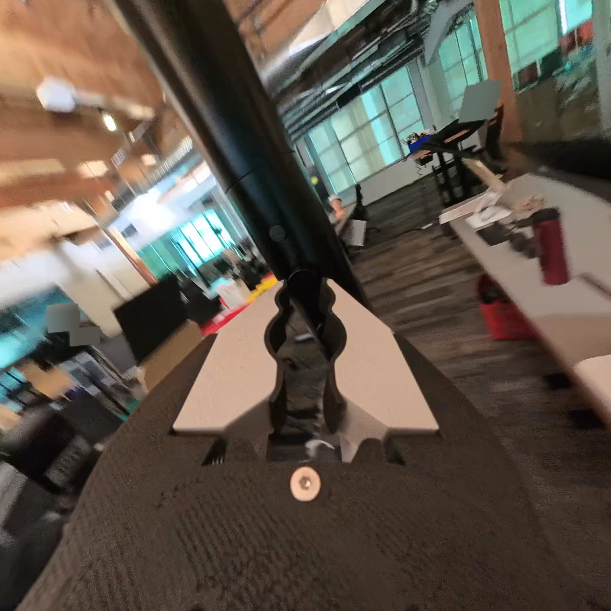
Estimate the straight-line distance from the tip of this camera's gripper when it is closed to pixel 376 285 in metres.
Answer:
3.063

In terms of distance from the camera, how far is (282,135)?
137 mm

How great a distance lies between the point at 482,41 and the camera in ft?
9.822

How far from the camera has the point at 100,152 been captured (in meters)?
3.760

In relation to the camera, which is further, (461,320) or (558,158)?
(461,320)

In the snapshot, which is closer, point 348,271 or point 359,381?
point 359,381

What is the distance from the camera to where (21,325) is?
4935 millimetres

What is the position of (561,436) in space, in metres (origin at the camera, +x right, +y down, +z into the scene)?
(1.031, 0.527, 1.033)

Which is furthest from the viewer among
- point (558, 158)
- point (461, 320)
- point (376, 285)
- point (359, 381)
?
point (376, 285)

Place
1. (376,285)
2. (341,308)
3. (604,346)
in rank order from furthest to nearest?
(376,285), (604,346), (341,308)

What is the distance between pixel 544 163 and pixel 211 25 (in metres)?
0.314

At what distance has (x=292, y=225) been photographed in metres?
0.142

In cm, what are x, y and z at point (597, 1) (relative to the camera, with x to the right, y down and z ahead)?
(357.4, -372.6, 314.1)

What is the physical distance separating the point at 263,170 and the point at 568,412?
1.576 meters

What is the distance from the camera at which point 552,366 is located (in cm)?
128.2

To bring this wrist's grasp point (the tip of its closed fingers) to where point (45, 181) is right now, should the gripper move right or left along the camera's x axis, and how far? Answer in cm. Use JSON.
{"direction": "left", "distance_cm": 413.8}

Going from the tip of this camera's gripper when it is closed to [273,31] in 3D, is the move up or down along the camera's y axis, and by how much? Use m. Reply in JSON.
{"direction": "up", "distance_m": 3.655}

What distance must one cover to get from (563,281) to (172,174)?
202.56 inches

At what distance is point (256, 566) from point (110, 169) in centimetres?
570.4

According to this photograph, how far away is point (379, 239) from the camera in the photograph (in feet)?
15.203

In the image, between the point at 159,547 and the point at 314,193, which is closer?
the point at 159,547

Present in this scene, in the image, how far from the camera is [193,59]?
0.383 feet

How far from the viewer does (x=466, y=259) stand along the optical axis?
255.4 centimetres

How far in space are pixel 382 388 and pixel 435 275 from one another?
2.858m

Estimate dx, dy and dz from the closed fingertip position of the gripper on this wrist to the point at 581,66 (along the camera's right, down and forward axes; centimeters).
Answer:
(388.8, -334.9, 345.7)

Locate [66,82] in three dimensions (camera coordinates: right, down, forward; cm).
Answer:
(-218.8, -204.2, 234.5)

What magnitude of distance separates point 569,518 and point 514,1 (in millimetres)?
6254
